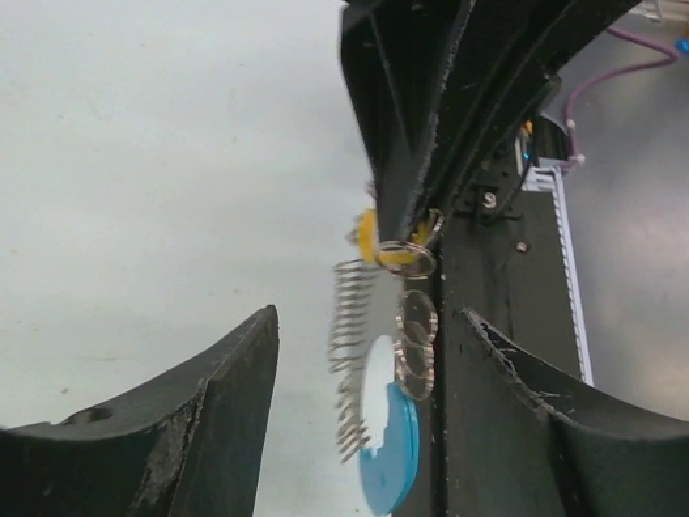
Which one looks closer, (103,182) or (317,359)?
(317,359)

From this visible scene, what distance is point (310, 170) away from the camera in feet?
1.629

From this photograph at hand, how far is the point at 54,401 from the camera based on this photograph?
38.0cm

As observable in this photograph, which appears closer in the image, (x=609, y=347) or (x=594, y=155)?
(x=609, y=347)

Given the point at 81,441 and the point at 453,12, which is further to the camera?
the point at 453,12

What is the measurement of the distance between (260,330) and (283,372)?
0.282m

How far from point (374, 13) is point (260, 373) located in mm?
118

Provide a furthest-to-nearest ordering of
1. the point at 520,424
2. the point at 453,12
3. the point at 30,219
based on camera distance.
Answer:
the point at 30,219 > the point at 453,12 > the point at 520,424

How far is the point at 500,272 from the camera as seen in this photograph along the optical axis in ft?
1.489

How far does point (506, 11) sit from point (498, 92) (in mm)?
24

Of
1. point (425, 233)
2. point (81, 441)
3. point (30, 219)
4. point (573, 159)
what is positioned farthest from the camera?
point (573, 159)

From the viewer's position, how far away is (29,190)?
0.463 metres

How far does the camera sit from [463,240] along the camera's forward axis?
1.536 ft

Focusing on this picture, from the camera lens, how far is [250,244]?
0.453 m

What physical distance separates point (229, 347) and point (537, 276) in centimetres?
39.5

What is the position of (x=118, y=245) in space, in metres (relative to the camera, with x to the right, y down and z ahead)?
(-0.192, -0.011, 0.444)

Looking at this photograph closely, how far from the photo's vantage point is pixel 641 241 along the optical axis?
19.09 inches

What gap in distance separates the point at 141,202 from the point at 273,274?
13.9cm

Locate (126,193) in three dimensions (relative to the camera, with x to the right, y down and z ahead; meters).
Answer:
(-0.197, -0.059, 0.469)

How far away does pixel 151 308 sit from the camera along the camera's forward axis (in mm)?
419

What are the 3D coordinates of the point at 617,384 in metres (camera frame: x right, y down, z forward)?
(0.228, 0.105, 0.413)

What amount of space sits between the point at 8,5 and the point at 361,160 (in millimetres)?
429

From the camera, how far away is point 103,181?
0.474m
